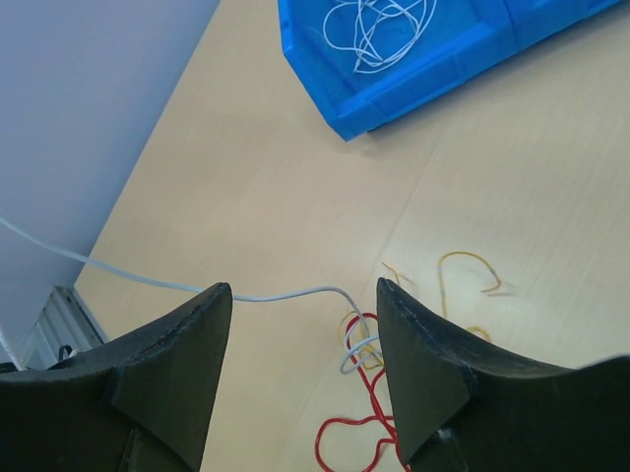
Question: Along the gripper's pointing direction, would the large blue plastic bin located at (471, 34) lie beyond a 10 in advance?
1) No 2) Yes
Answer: 1) No

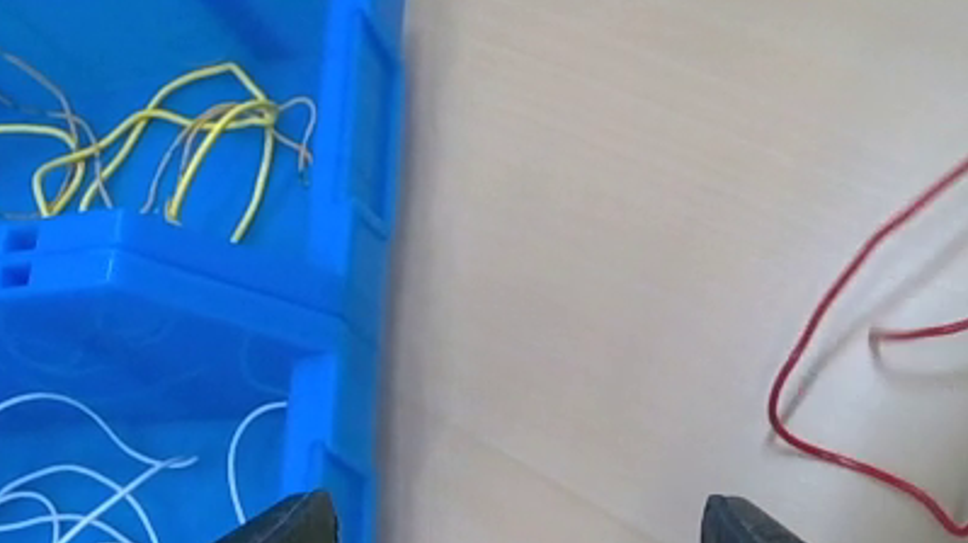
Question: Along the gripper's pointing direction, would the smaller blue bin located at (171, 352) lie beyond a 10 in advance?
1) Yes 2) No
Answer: 2) No

